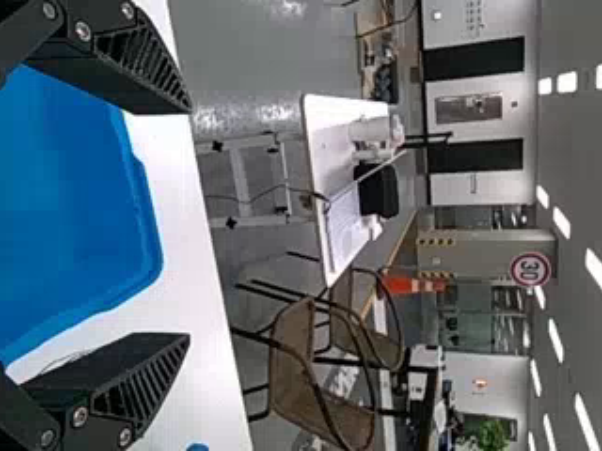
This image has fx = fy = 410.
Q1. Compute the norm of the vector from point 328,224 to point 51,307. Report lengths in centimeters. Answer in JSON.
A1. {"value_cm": 96.9}

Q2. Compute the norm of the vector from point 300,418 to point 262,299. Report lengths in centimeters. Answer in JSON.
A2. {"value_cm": 87.0}

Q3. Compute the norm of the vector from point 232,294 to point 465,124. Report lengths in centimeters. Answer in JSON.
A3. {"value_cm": 785.1}

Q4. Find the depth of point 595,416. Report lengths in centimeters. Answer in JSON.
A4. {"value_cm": 501.6}

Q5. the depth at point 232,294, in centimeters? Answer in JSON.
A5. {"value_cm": 209.4}

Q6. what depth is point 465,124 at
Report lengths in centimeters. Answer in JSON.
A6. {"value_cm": 843.9}

